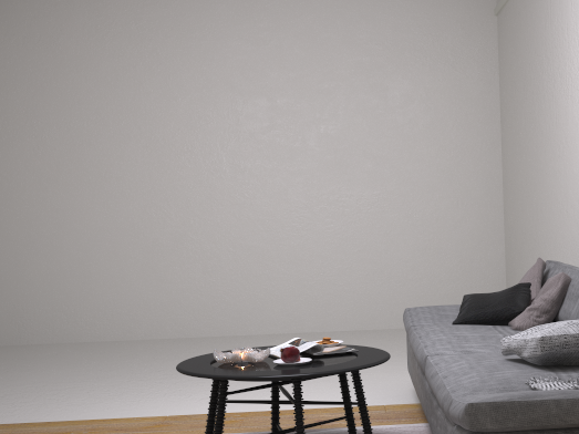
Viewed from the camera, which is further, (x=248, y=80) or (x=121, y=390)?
(x=248, y=80)

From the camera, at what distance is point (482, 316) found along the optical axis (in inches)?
203

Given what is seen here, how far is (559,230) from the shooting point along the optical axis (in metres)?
6.69

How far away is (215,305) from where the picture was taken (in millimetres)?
9245

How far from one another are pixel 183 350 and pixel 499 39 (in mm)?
4003

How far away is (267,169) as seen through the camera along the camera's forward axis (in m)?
9.21

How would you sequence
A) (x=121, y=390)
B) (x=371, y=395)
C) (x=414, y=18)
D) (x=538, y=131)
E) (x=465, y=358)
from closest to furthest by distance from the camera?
(x=465, y=358) → (x=371, y=395) → (x=121, y=390) → (x=538, y=131) → (x=414, y=18)

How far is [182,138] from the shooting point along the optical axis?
9257 millimetres

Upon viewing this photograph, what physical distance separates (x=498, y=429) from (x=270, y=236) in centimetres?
639

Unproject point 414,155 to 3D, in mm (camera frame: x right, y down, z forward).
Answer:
(1170, -577, 9134)

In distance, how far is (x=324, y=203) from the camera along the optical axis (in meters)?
9.19

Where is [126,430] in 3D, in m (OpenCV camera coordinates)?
(-0.83, 1.10, 5.24)

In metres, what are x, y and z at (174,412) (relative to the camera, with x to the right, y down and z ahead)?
(-0.64, 1.11, 5.70)

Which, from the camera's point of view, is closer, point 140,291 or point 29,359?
point 29,359

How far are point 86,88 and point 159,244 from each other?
158 centimetres

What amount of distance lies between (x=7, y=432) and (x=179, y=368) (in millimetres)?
1528

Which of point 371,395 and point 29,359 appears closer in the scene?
point 371,395

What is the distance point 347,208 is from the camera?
9.17m

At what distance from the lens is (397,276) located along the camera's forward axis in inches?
360

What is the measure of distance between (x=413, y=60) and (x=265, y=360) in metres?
5.28

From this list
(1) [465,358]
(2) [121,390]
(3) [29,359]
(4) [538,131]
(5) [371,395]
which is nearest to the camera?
(1) [465,358]

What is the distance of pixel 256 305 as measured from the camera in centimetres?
923

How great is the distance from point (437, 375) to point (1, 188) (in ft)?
20.9
